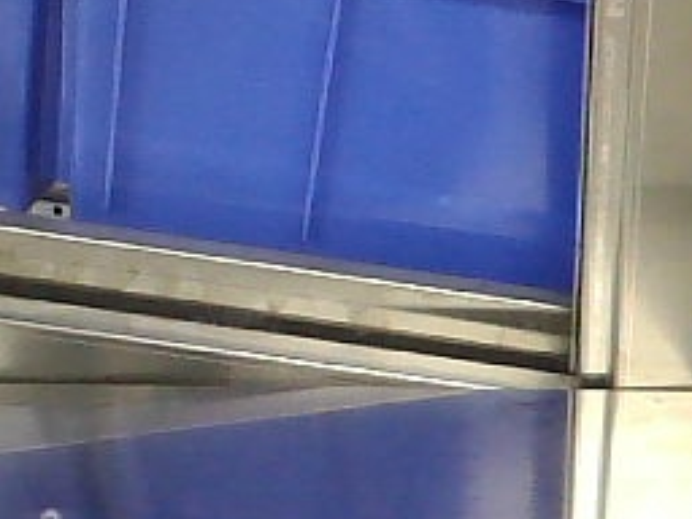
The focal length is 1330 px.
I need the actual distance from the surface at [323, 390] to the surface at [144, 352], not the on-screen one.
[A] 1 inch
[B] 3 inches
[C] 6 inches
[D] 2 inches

B

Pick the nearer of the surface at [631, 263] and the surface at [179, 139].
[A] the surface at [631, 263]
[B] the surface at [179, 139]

A

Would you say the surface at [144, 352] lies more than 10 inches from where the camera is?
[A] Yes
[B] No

A

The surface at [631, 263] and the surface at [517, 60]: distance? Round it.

5 inches

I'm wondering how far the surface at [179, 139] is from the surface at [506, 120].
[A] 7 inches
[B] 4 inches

A

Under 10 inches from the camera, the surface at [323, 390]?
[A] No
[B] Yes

A

